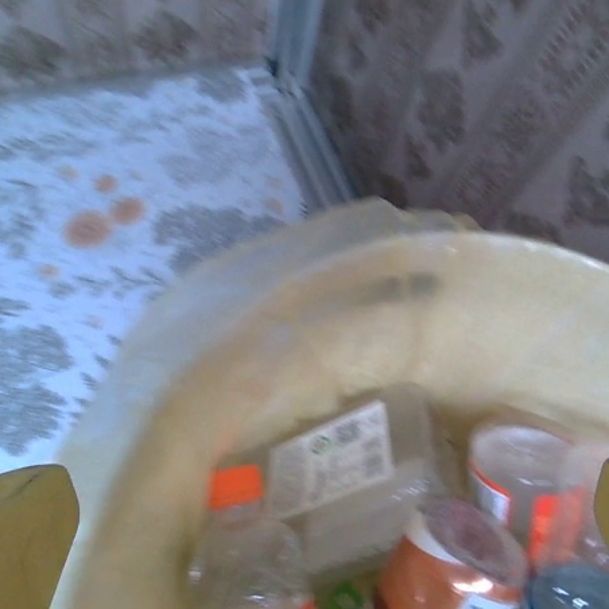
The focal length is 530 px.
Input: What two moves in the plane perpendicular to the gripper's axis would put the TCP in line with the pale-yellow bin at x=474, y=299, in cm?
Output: 6.4 centimeters right and 3.2 centimeters down
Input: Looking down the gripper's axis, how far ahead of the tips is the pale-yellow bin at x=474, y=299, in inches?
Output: Roughly 5.4 inches
